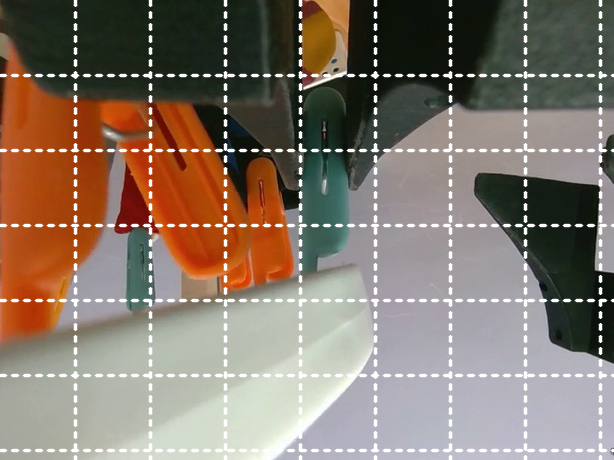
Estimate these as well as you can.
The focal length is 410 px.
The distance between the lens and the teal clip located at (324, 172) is 0.127m.
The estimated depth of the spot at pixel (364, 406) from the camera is 0.584m.
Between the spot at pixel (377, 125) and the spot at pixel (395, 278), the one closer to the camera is the spot at pixel (377, 125).
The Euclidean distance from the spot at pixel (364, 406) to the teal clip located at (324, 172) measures 0.536m.
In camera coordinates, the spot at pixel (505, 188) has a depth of 0.235m.
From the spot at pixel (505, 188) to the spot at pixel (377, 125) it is 0.176m.
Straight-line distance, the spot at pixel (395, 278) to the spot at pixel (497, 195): 0.393m.
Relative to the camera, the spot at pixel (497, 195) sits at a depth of 0.235m.
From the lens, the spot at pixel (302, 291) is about 0.091m away.
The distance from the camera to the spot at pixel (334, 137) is 0.127m.
